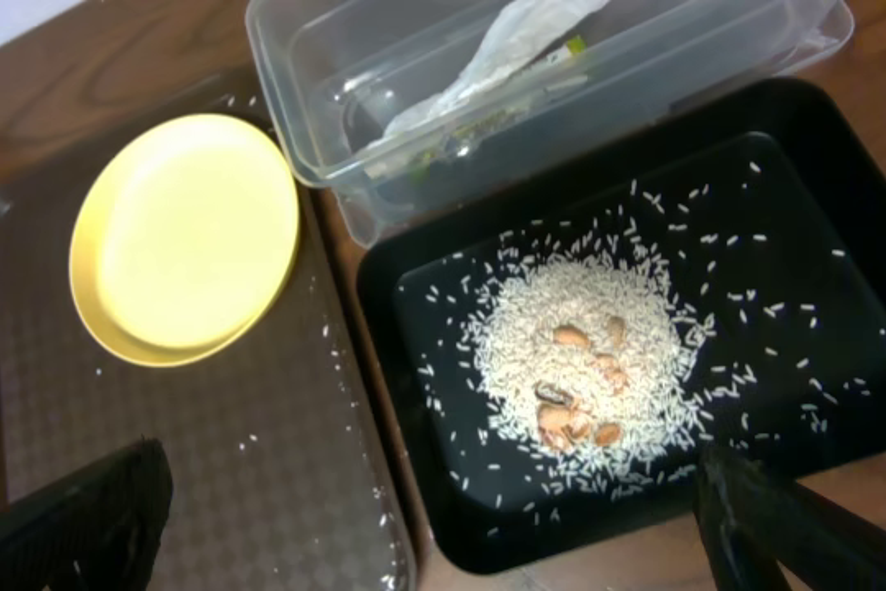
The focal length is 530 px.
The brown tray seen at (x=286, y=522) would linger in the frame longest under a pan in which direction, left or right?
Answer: left
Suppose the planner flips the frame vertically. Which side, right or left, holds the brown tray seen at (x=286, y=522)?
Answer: left
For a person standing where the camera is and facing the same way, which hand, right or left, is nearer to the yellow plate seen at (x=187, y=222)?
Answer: left
